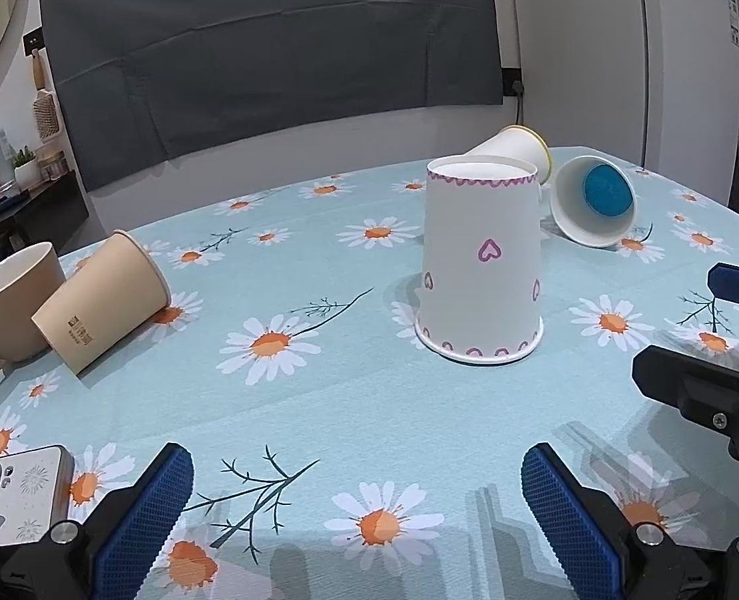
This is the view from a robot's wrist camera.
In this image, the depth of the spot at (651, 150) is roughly 69.7 centimeters.
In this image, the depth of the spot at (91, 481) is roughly 15.1 centimeters.
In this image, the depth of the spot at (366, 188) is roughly 45.8 centimeters.
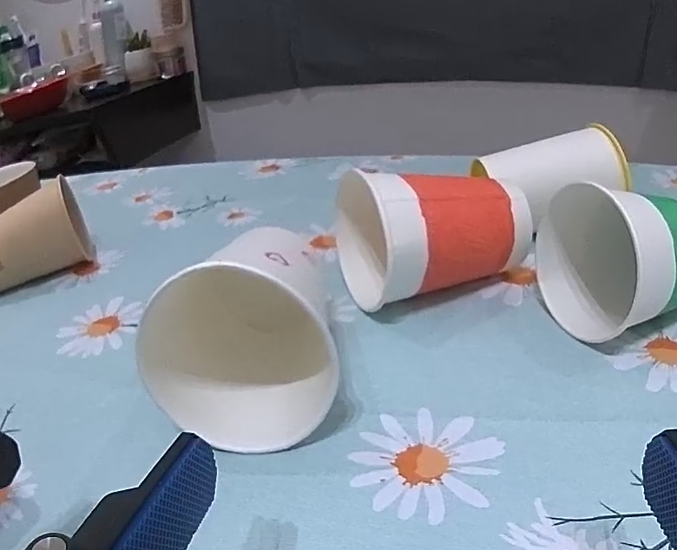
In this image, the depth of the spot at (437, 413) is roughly 20.4 centimeters.
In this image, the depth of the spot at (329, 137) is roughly 107.8 centimeters.
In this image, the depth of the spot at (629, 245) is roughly 26.1 centimeters.
